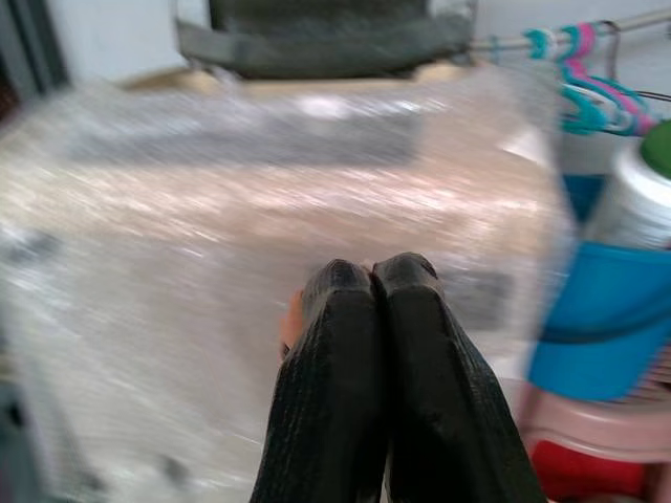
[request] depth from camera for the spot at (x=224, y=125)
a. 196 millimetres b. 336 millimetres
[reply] b. 336 millimetres
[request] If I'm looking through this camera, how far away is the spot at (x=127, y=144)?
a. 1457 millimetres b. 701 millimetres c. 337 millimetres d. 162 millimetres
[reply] c. 337 millimetres
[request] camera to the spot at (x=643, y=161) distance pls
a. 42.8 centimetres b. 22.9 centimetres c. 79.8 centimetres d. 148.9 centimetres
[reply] a. 42.8 centimetres
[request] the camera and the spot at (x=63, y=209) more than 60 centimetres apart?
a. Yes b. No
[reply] b. No
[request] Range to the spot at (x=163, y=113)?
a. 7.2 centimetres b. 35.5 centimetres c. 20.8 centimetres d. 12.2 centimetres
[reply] b. 35.5 centimetres
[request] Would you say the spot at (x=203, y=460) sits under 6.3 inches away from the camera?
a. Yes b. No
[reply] b. No
